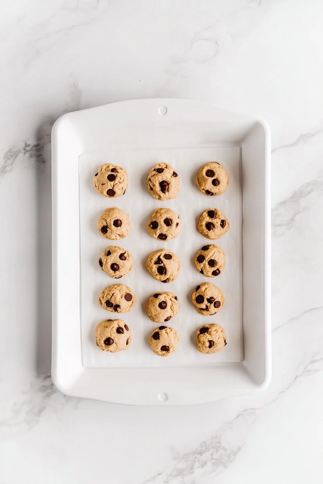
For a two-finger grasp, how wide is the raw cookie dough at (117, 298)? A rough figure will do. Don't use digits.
five centimetres
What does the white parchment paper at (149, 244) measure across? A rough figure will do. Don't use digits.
twenty-one centimetres
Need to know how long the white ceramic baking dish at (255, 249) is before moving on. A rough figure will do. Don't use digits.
thirty-eight centimetres
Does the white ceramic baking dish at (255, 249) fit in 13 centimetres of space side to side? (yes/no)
no
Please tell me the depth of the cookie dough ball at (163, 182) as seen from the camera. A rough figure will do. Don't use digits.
fifty-nine centimetres
